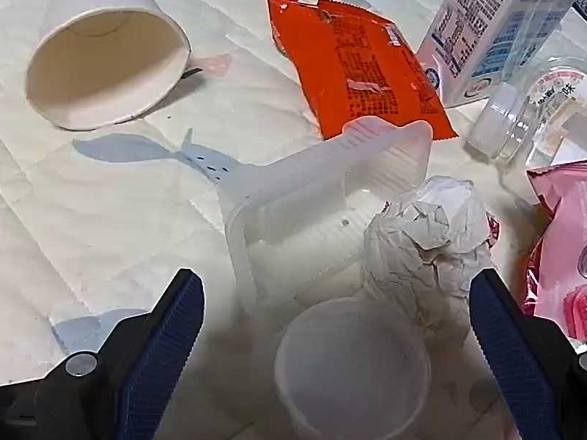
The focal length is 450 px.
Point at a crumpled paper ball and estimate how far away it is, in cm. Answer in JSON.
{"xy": [427, 239], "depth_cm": 14.1}
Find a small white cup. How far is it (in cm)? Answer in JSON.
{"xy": [351, 375], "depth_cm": 12.9}
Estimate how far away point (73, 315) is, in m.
0.139
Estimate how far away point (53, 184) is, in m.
0.169
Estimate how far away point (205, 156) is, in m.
0.198
